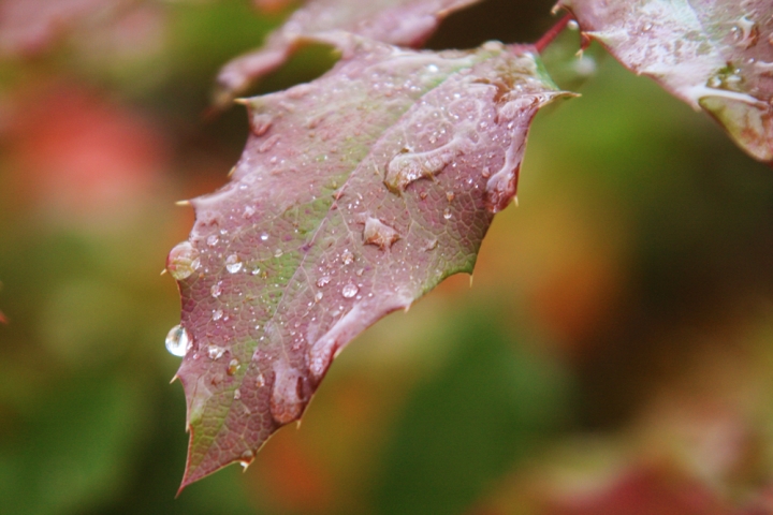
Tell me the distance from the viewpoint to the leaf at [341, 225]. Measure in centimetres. 10.2 centimetres
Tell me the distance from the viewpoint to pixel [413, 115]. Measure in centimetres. 10.5 centimetres
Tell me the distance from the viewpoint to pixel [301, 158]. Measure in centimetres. 10.6 centimetres
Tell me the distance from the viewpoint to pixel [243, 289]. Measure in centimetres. 10.0 centimetres
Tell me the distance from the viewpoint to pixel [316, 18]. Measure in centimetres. 13.0 centimetres
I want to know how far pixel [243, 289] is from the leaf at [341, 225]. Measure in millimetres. 13 millimetres
